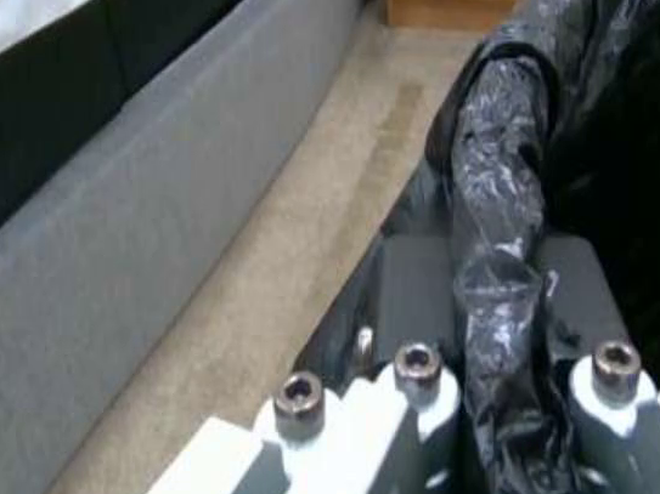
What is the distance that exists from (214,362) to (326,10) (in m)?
0.550

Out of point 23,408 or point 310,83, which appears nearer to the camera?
point 23,408

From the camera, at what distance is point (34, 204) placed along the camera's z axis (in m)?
0.533

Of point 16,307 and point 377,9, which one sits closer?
point 16,307

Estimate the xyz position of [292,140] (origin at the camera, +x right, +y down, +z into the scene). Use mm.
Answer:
(-54, -124, 924)

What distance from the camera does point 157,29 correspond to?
66.6 cm

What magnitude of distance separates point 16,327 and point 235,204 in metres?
0.317

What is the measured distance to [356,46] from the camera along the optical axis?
3.862ft

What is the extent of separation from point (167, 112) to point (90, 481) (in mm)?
282

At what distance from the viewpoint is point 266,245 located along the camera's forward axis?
79.2cm

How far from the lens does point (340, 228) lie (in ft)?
2.619

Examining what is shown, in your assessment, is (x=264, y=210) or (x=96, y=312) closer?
(x=96, y=312)

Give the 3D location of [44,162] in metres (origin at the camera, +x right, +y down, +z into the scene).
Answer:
(-0.237, -0.055, 0.540)

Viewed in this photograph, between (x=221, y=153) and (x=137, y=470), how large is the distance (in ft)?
0.971

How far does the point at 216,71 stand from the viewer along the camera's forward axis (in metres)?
0.733

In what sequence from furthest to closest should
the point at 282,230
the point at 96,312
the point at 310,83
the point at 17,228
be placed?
the point at 310,83
the point at 282,230
the point at 96,312
the point at 17,228

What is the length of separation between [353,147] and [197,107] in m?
0.293

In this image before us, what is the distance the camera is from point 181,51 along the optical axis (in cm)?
71.3

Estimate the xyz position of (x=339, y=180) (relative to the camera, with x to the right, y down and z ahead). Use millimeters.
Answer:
(17, -74, 878)

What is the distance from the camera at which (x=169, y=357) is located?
67.9 cm

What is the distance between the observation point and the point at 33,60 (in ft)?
1.697

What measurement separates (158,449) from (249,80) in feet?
1.224

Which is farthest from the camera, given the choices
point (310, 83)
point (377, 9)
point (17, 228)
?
point (377, 9)
